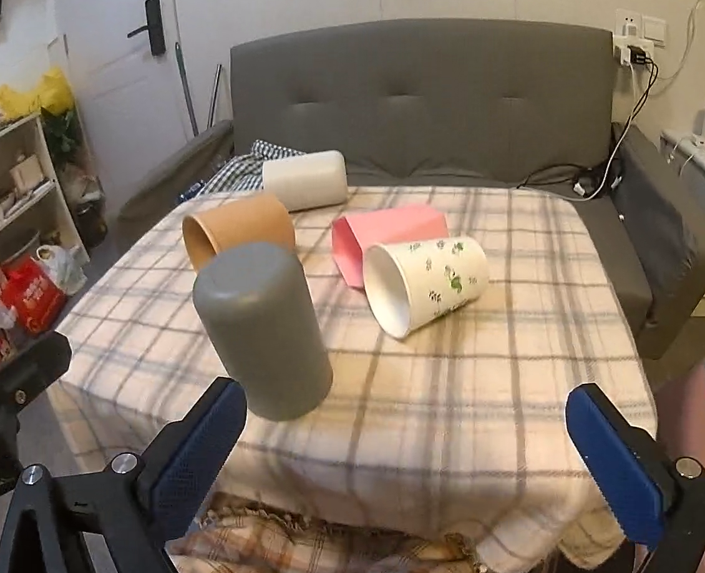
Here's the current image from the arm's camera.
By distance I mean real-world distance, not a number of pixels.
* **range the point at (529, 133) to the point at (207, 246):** 86.2 cm
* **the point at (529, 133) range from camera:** 87.5 cm
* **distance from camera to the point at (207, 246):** 38.6 cm
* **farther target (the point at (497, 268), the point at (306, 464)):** the point at (497, 268)
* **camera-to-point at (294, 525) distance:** 36.5 cm
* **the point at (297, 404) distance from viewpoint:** 23.9 cm
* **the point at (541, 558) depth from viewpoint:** 20.4 cm
